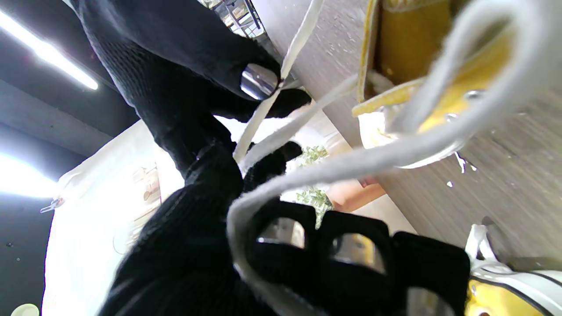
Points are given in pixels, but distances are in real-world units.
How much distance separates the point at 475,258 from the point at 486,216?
43mm

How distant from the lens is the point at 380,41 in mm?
94

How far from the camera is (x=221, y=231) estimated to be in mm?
67

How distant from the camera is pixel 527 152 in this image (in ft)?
0.408

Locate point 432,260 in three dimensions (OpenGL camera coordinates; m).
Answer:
(0.042, -0.023, -0.062)

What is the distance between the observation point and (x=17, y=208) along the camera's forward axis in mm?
2018

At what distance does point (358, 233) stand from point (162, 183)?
29.24 inches

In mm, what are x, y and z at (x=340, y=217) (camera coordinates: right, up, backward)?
(20, -14, -70)

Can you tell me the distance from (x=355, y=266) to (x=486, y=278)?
0.197 m

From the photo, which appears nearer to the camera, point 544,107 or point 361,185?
point 544,107

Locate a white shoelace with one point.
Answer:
(351, 162)

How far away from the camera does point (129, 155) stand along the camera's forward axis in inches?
32.38

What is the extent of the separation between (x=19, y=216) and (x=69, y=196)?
1847mm

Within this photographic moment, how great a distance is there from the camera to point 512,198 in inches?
5.93

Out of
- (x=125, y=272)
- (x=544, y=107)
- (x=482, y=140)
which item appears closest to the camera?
(x=125, y=272)

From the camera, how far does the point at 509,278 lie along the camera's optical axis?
0.163m

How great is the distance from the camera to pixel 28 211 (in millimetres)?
2081

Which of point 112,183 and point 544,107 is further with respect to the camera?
point 112,183
